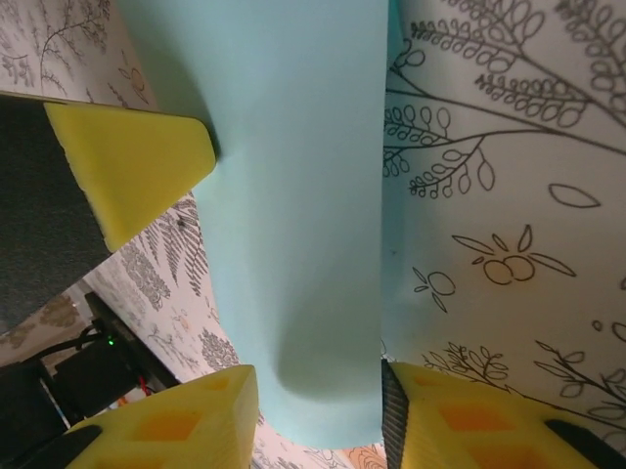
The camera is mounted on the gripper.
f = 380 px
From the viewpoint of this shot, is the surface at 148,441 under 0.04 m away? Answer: no
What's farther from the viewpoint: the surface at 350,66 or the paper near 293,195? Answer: paper near 293,195
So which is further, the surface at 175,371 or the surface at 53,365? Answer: surface at 53,365
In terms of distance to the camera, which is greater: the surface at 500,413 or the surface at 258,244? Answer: surface at 258,244
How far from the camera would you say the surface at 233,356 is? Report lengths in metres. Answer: 0.191
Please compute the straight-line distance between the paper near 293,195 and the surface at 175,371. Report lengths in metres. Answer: 0.275
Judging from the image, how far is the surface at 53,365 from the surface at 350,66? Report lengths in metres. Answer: 0.426
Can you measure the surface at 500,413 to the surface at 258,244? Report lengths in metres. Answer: 0.072
